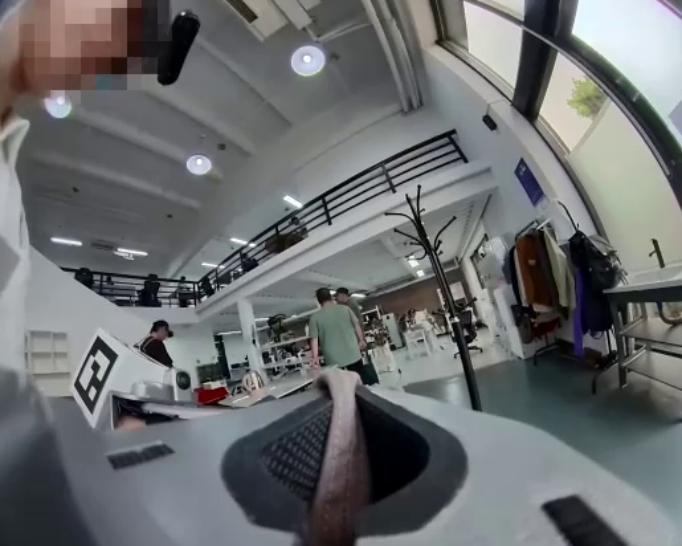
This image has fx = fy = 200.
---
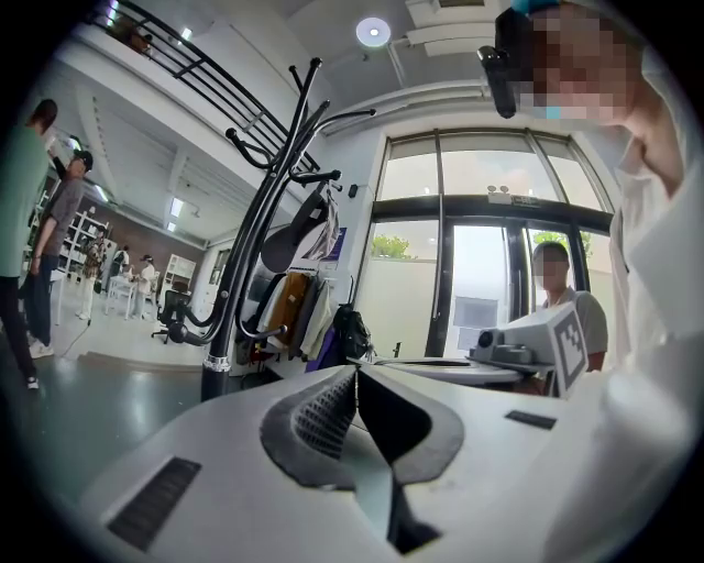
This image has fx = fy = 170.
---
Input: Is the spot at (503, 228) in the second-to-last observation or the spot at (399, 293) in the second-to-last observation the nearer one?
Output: The spot at (503, 228) in the second-to-last observation, I think.
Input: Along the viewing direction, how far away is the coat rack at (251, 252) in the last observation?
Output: Maybe 0.27 m.
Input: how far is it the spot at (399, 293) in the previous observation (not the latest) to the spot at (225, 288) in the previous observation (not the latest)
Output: Approximately 5.14 m.
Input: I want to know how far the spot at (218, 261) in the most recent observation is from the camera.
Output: Maybe 4.77 m.
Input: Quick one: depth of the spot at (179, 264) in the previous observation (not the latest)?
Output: That's 6.56 m.
